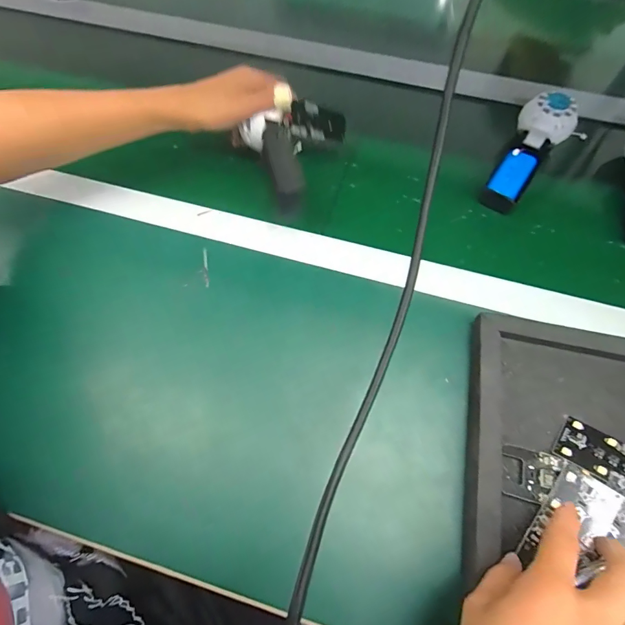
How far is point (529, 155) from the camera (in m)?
0.434
